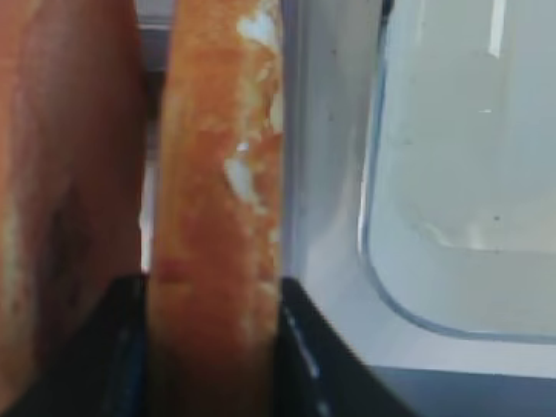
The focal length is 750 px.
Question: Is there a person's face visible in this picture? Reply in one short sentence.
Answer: No, there is no face visible.

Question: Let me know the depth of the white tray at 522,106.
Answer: Approximately 0.190 m.

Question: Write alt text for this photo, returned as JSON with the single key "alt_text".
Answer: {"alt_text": "Blurry close-up of two orange-brown items beside a pale, rounded-corner container"}

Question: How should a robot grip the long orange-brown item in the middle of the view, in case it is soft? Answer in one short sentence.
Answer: Close on it gently from its two long sides so it isn't crushed.

